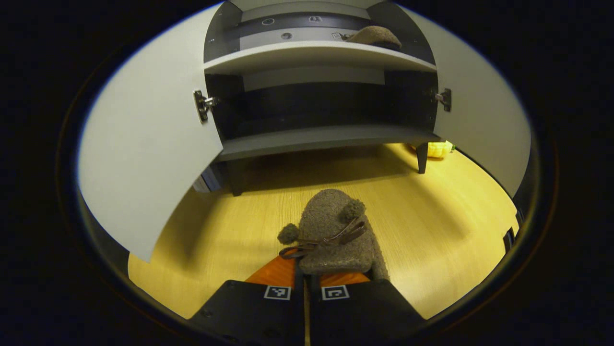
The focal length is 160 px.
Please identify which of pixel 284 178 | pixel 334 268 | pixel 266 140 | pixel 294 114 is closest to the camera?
pixel 334 268

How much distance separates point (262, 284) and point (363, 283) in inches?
2.47

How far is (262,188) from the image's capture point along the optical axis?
0.342 meters

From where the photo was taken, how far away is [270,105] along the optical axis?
17.26 inches

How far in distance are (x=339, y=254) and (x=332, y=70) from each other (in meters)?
0.539

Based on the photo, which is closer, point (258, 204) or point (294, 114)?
point (258, 204)

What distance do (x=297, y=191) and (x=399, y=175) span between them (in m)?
0.250

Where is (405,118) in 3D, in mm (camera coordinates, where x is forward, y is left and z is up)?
(343, -280, 181)

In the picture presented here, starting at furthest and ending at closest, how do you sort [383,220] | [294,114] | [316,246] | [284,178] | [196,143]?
1. [294,114]
2. [284,178]
3. [383,220]
4. [196,143]
5. [316,246]

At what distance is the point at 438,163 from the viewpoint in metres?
0.345

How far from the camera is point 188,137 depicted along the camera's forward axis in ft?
0.511

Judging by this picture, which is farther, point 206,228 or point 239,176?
point 239,176

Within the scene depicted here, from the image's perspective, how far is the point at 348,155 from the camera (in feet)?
1.374

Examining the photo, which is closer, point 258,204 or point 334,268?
point 334,268

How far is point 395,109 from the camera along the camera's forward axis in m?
0.380

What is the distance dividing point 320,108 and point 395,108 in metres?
0.244

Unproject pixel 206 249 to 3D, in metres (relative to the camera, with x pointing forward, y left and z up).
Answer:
(0.204, 0.184, -0.154)

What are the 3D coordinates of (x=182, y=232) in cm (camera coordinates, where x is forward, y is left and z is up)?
(23.0, 27.3, -14.4)

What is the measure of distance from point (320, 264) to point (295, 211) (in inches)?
7.29

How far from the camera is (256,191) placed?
1.098 feet

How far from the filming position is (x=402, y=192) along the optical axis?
27.8cm

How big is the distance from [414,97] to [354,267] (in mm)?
437

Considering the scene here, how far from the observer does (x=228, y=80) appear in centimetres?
27.7
